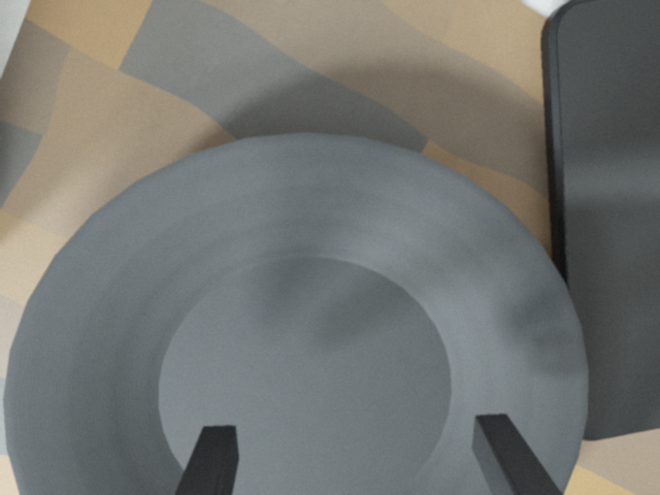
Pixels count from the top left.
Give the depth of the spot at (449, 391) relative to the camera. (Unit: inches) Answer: about 6.8 in
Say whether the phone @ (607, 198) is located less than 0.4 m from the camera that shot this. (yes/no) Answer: yes
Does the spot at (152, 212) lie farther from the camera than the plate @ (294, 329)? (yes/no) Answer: no
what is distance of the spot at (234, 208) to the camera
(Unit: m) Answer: about 0.143 m
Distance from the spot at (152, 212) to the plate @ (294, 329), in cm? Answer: about 6.2 cm
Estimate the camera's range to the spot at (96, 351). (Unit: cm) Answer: about 15.0 cm
